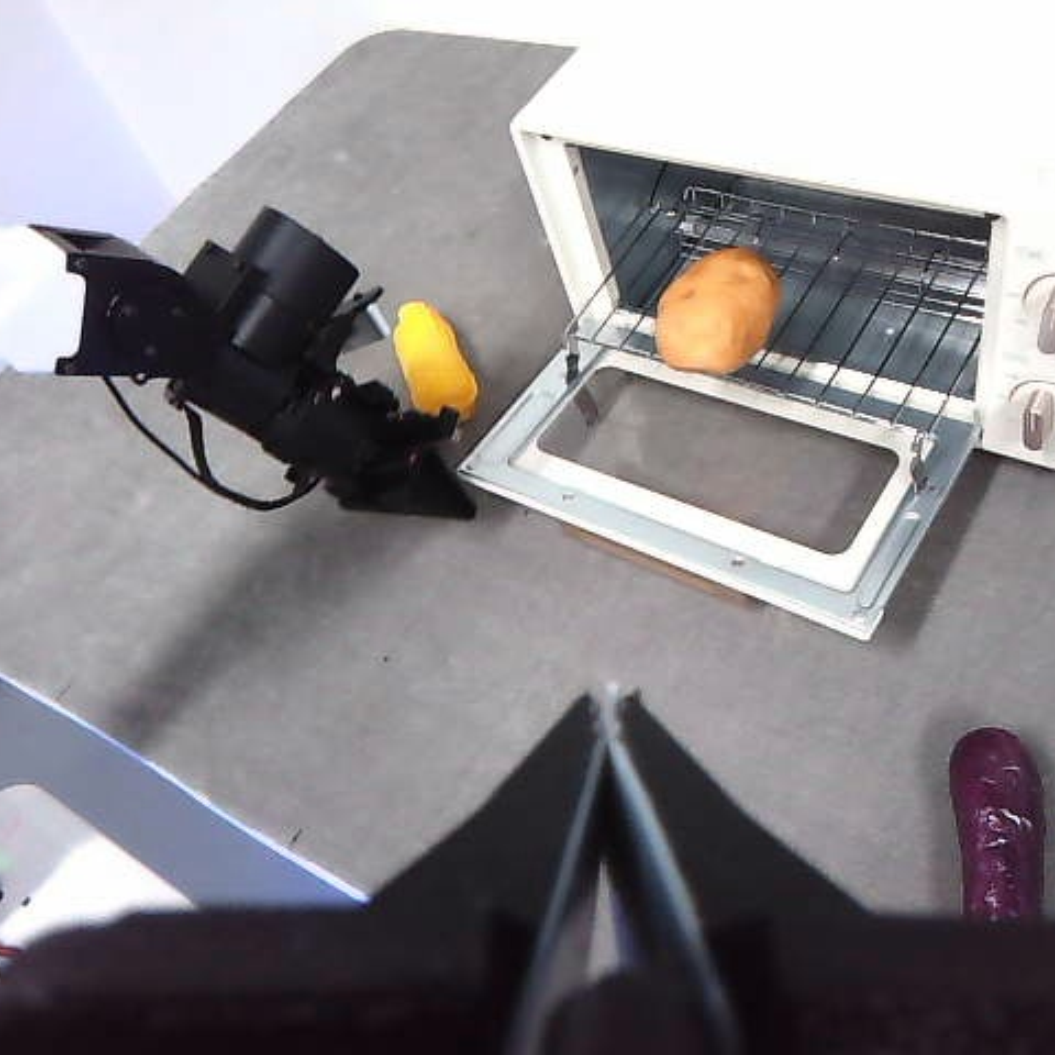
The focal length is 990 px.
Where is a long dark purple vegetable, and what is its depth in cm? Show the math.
Location: (998, 847)
Endpoints: (957, 826), (1044, 820)
Size in pixels = √((1044 - 957)² + (826 - 820)²) = 87 px
Physical size ≈ 4.0 cm
Depth = focal length × physical size / size in pixels = 990 × 4.0 / 87 = 45.5 cm
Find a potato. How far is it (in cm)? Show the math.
Location: (719, 306)
Endpoints: (718, 249), (718, 374)
Size in pixels = 374 - 249 = 125 px
Physical size ≈ 7.7 cm
Depth = focal length × physical size / size in pixels = 990 × 7.7 / 125 = 61.0 cm
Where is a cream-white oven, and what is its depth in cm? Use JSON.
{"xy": [930, 89], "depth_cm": 53.1}
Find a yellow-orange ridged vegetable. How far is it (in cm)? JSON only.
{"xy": [434, 361], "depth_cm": 73.2}
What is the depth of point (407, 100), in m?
1.028
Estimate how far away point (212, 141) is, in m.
1.415
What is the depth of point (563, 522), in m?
0.670
